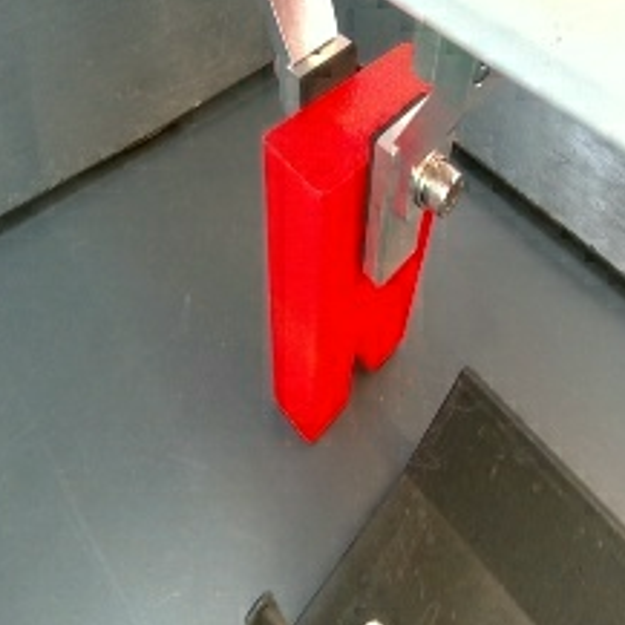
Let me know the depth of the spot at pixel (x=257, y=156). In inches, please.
10.9 in
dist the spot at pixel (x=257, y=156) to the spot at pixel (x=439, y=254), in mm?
118 mm
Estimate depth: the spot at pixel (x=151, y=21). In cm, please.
26.6 cm
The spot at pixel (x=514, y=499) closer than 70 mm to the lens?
no
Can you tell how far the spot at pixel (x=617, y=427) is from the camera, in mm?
203 mm
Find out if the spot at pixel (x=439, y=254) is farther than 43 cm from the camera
no
